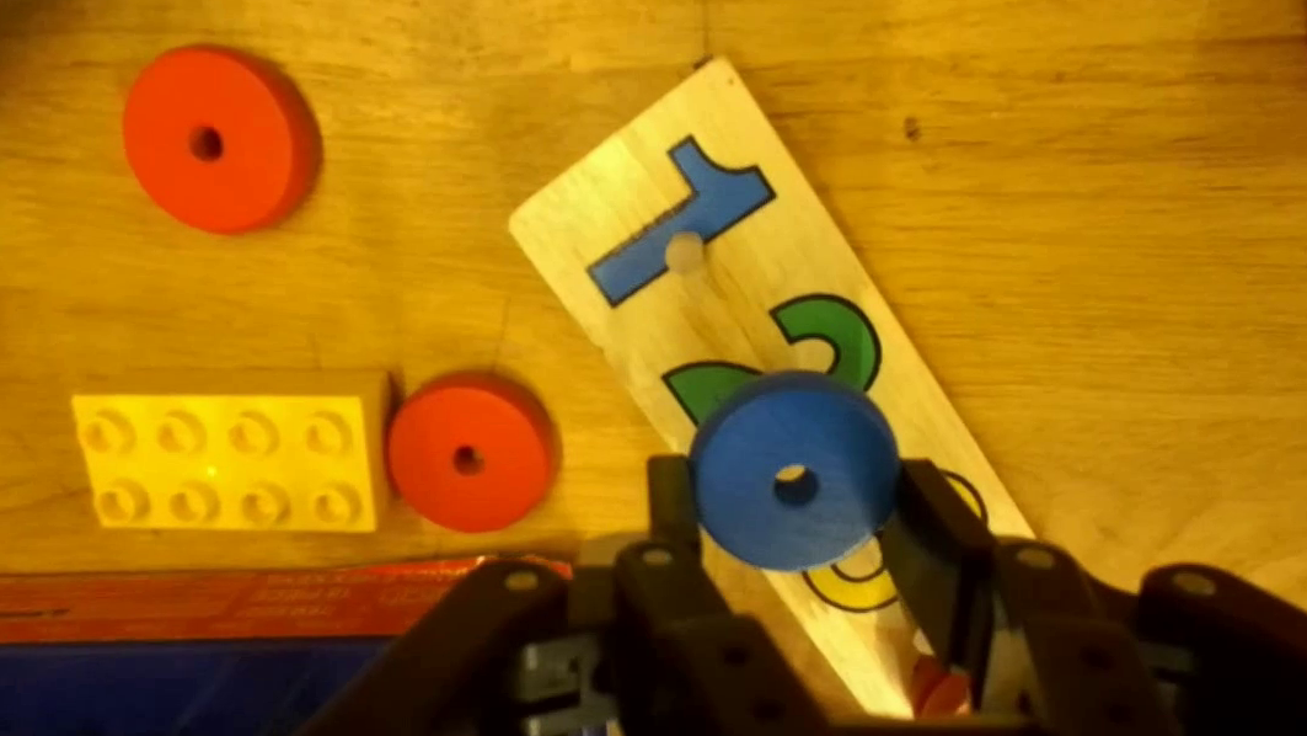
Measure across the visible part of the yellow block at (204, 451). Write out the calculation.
Real size ≈ 6.3 cm
Endpoints: (81, 451), (383, 451)
Apparent size = 383 - 81 = 302 px
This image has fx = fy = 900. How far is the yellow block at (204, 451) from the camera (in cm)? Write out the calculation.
Distance from the camera = focal length * real size / apparent size = 900 * 6.3 / 302 = 18.8 cm
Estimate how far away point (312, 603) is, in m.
0.204
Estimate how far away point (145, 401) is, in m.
0.188
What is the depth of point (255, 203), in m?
0.183
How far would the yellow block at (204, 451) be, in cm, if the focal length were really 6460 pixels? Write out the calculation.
Distance from the camera = focal length * real size / apparent size = 6460 * 6.3 / 302 = 134.8 cm
